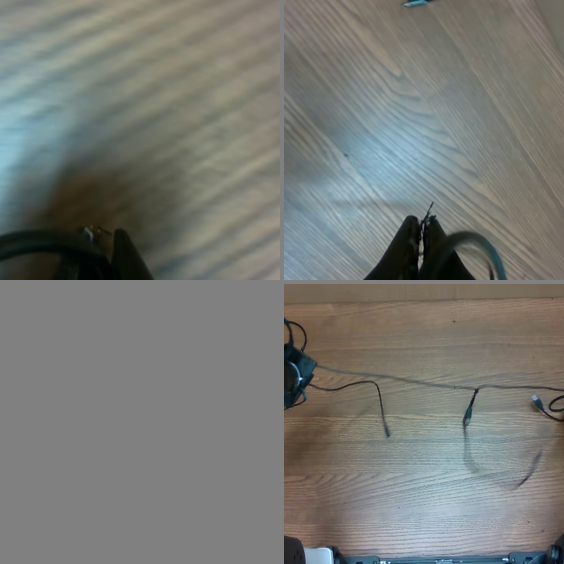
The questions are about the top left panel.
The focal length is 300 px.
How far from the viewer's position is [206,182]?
11.7 centimetres

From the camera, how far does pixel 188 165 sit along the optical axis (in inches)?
4.57

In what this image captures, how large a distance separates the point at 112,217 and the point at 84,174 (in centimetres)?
1.8

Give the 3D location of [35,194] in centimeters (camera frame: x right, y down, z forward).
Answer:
(-3.6, 1.9, 10.0)

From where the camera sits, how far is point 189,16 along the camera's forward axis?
0.12 meters

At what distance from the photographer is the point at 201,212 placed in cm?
11.5

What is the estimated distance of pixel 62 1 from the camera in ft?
0.36

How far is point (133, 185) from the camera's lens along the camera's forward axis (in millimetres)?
110

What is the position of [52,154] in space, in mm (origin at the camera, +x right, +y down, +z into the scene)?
(-31, 5, 103)

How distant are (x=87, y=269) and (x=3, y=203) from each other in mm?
45

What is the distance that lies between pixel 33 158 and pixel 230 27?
3.72 inches

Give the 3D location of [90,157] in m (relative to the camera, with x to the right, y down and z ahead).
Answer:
(-0.018, 0.006, 0.107)

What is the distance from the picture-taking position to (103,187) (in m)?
0.11

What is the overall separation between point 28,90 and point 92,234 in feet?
0.18

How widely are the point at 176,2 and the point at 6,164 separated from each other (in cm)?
9.1

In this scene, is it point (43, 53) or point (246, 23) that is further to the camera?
point (246, 23)

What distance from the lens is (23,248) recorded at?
95 mm

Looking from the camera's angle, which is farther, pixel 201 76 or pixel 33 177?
pixel 201 76

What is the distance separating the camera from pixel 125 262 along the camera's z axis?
0.230ft

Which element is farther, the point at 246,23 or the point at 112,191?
the point at 246,23

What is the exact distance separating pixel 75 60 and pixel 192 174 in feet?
0.20
